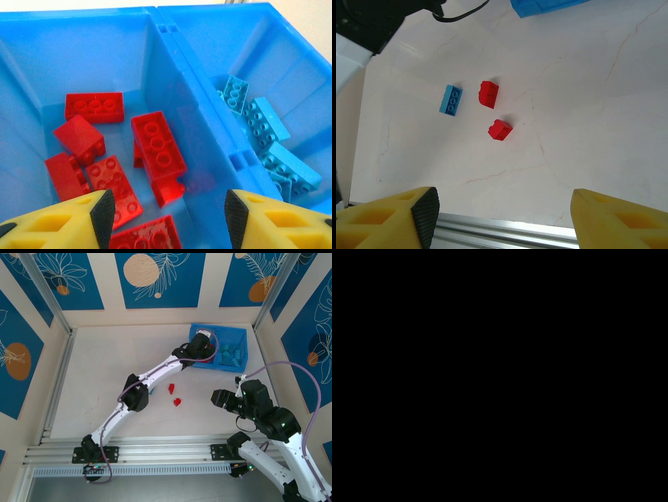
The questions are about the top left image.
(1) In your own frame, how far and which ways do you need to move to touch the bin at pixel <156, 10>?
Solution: 0.5 inches left / 3.4 inches up / 6.3 inches forward
